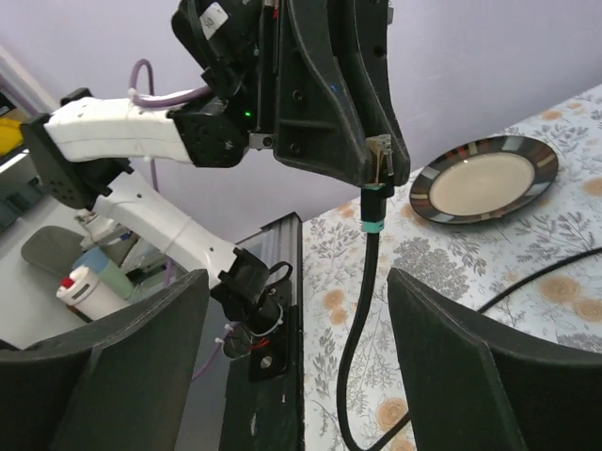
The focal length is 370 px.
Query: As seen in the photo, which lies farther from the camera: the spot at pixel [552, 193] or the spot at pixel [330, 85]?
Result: The spot at pixel [552, 193]
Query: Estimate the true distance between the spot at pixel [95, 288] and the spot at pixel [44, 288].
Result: Roughly 192.8 centimetres
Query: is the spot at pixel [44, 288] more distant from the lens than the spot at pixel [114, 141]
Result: Yep
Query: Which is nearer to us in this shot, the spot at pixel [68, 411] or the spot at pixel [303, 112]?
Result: The spot at pixel [68, 411]
